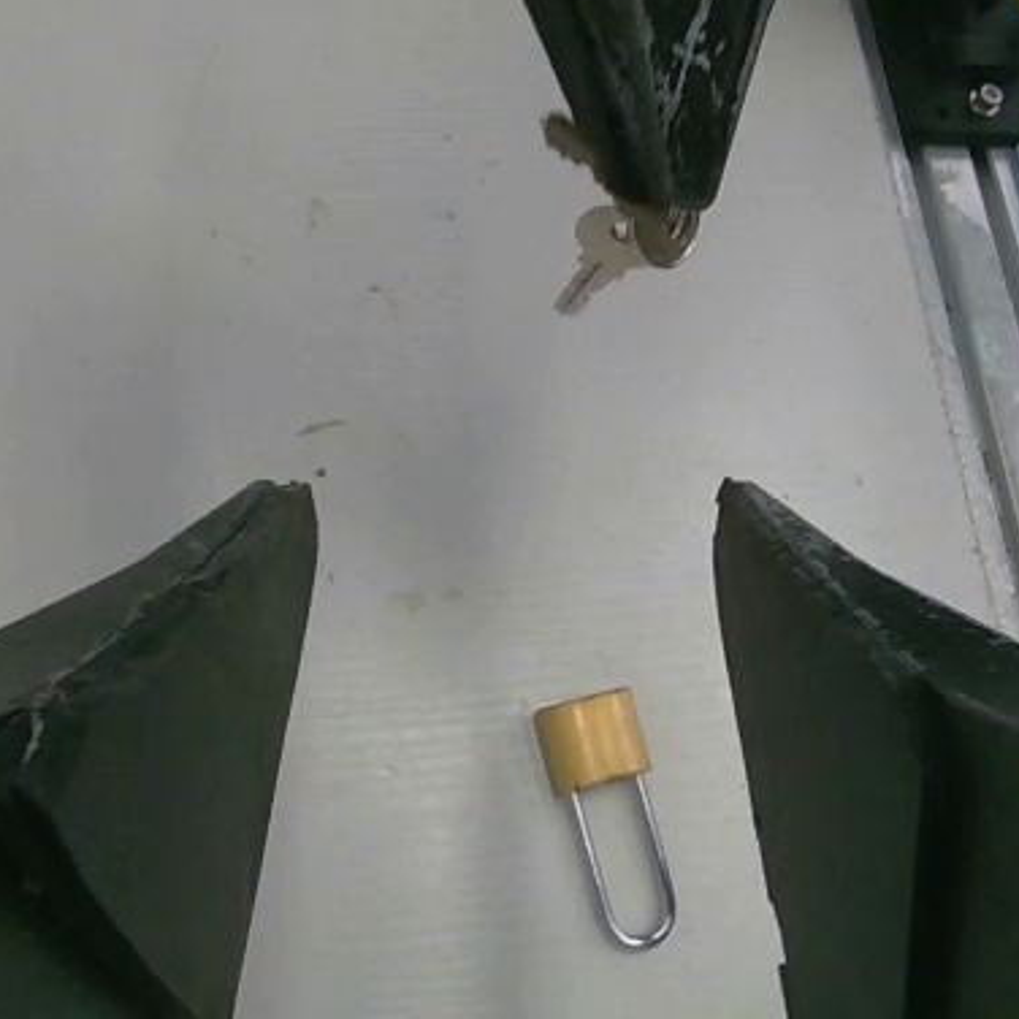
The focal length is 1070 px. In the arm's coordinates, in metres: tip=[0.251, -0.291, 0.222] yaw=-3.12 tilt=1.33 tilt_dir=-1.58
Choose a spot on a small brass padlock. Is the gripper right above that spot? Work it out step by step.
Small brass padlock: pixel (594, 741)
Spot straight below the gripper: (447, 717)
Gap right in the image ~ 0.044 m
Gap up in the image ~ -0.007 m
Image right, in the arm's axes = (cos(yaw), sin(yaw)) = (cos(-3.12), sin(-3.12)) = (-1.000, -0.022)
Image up, in the arm's axes = (-sin(yaw), cos(yaw)) = (0.022, -1.000)
Move = gap right * image right + gap up * image up = 0.044 * (-1.000, -0.022) + (-0.007) * (0.022, -1.000) = (-0.044, 0.006) m
New position = tip + move = (0.251, -0.291) + (-0.044, 0.006) = (0.207, -0.285) m
Distance to move = sqrt((-0.044)**2 + 0.006**2) = 0.044 m
Lined up (within 0.02 m)? 0.044 >= 0.02, so no
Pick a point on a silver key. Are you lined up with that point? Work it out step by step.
Silver key: pixel (605, 231)
Spot straight below the gripper: (447, 717)
Gap right in the image ~ 0.013 m
Gap up in the image ~ 0.040 m
Image right, in the arm's axes = (cos(yaw), sin(yaw)) = (cos(-3.12), sin(-3.12)) = (-1.000, -0.022)
Image up, in the arm's axes = (-sin(yaw), cos(yaw)) = (0.022, -1.000)
Move = gap right * image right + gap up * image up = 0.013 * (-1.000, -0.022) + 0.040 * (0.022, -1.000) = (-0.012, -0.040) m
New position = tip + move = (0.251, -0.291) + (-0.012, -0.040) = (0.239, -0.331) m
Distance to move = sqrt((-0.012)**2 + (-0.040)**2) = 0.042 m
Lined up (within 0.02 m)? 0.042 >= 0.02, so no
